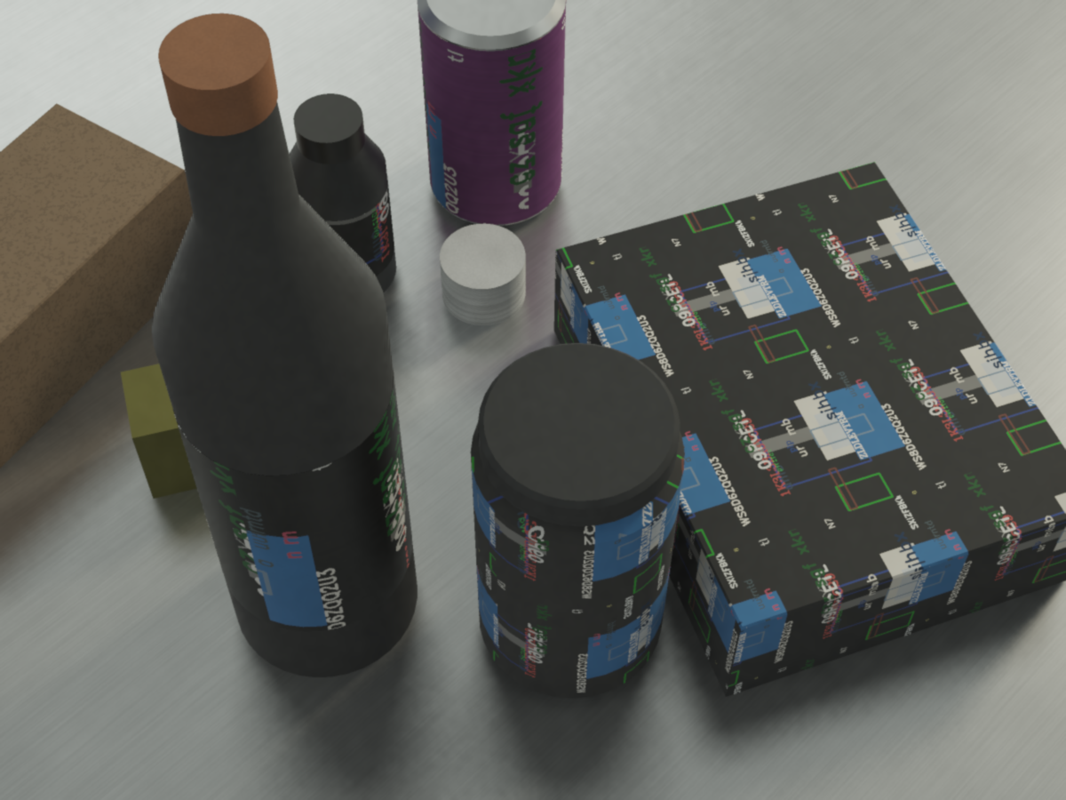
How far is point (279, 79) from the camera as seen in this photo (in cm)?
86.3

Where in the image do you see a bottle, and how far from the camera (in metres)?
(346,179), 0.713 metres

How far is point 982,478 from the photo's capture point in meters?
0.648

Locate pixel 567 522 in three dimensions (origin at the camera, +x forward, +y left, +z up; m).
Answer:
(0.547, -0.011, -0.041)

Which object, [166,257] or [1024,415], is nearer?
[1024,415]

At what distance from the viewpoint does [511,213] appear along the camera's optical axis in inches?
31.20

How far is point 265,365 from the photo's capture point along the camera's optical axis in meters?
0.502

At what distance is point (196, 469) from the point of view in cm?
56.3

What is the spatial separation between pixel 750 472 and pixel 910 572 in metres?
0.073

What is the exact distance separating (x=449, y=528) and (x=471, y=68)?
20.1 centimetres

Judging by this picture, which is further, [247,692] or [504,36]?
[504,36]

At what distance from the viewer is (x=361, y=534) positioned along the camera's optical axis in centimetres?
58.8

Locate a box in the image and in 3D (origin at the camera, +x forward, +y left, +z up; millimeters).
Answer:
(824, 423), at (663, -118, -10)

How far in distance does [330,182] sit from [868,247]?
0.237 metres

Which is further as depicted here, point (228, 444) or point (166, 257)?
point (166, 257)

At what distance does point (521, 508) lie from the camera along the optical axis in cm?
55.2

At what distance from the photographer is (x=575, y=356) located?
0.575 m

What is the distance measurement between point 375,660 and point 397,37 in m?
0.371

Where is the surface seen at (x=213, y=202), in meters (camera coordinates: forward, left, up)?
(0.467, 0.091, 0.056)
